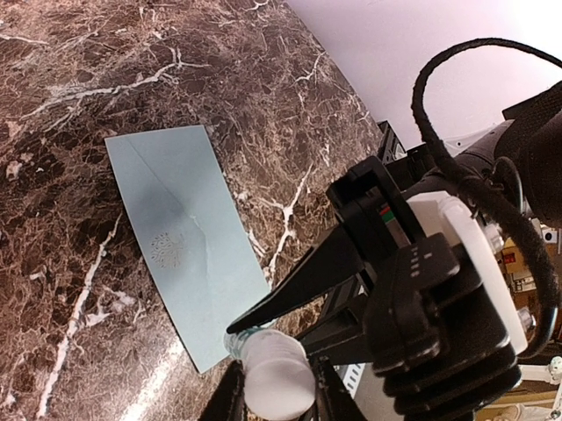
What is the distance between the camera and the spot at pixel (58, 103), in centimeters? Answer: 20.2
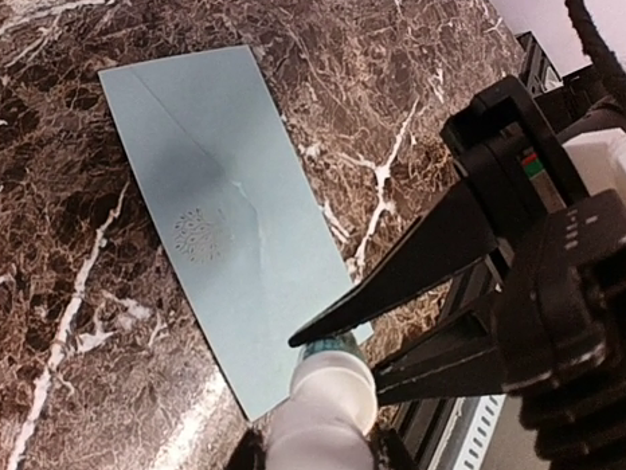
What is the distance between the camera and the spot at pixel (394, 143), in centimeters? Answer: 37.2
